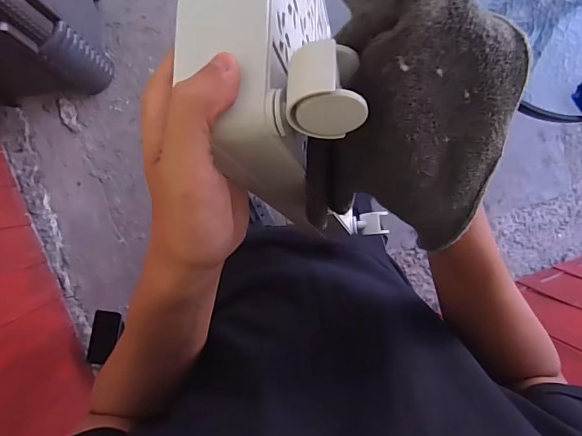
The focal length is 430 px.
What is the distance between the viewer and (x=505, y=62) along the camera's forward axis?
0.587 feet

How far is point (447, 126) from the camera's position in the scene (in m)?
0.19

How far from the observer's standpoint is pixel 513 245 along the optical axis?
65.25 inches

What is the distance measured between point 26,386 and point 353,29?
1246 millimetres

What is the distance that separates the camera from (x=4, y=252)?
1.29 meters

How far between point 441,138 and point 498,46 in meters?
0.04

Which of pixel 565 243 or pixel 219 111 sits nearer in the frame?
pixel 219 111

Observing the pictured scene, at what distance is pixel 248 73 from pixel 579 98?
3.099 ft

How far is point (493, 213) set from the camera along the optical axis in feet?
5.30

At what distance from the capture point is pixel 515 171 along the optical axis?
63.75 inches

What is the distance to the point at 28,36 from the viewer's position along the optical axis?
1.04 metres

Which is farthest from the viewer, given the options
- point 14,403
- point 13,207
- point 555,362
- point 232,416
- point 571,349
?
point 13,207

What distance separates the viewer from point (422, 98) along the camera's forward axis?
7.10 inches

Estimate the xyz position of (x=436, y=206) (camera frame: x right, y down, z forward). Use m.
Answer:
(0.078, -0.006, 0.222)

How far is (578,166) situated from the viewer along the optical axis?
165.8cm

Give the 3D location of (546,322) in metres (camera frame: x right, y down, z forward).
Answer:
(0.813, 0.333, 1.305)

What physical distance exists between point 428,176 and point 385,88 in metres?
0.05

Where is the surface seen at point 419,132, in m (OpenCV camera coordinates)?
(0.058, -0.039, 0.189)

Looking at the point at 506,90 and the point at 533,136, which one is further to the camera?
the point at 533,136

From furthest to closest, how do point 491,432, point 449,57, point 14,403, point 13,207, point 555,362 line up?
point 13,207 → point 14,403 → point 555,362 → point 491,432 → point 449,57

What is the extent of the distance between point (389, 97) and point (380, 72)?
0.01 meters

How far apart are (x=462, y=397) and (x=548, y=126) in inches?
66.86

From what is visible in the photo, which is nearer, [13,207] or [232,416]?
[232,416]
